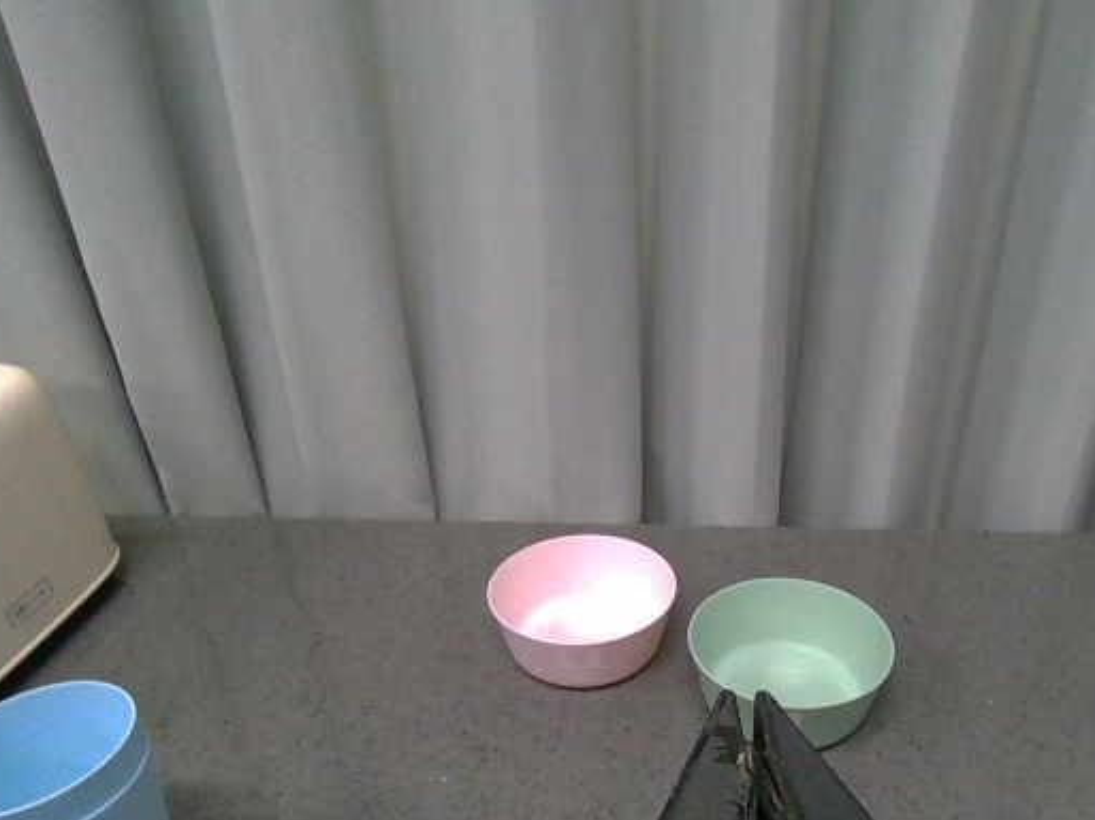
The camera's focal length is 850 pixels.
### If someone looks at a mirrored copy of this photo, which side, right or left, should they search for the cream plastic toaster?
right

### The pale green round bowl at 795,639 would fall on which page of a book spread, right or left, if the image is printed mirrored?
left

